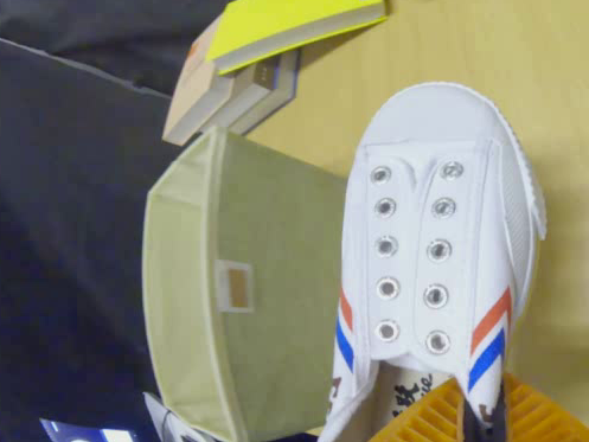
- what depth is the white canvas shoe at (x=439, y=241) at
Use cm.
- 12.3 cm
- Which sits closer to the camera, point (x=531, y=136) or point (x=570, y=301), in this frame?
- Point (x=570, y=301)
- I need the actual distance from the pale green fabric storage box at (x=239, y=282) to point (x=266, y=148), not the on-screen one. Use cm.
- 12.5 cm
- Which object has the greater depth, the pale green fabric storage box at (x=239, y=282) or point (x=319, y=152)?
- Point (x=319, y=152)
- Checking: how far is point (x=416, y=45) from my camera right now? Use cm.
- 37.4 cm
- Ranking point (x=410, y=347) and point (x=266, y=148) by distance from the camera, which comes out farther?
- Point (x=266, y=148)
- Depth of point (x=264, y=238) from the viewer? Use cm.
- 30.3 cm
